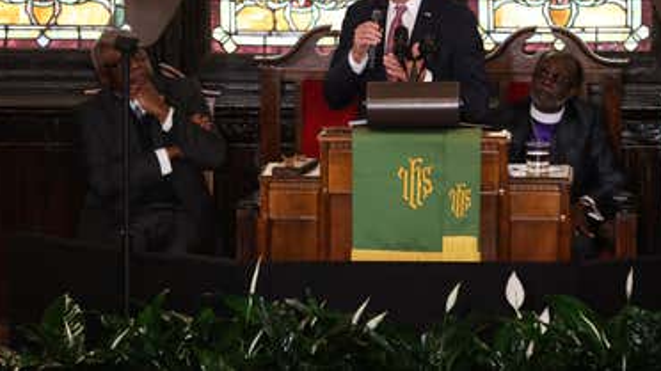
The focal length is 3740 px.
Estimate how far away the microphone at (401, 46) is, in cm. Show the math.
Edge pixels: (401, 25), (407, 72)
True span parallel to the image plane: about 15.5 cm
Apparent span = sqrt((407 - 401)^2 + (72 - 25)^2) = 47 px
Distance = focal length * true span / apparent span = 3740 * 15.5 / 47 = 1233.4 cm
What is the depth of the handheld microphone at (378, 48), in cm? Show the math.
Edge pixels: (378, 9), (373, 68)
True span parallel to the image plane: about 20.1 cm
Apparent span = sqrt((378 - 373)^2 + (68 - 9)^2) = 59 px
Distance = focal length * true span / apparent span = 3740 * 20.1 / 59 = 1274.1 cm
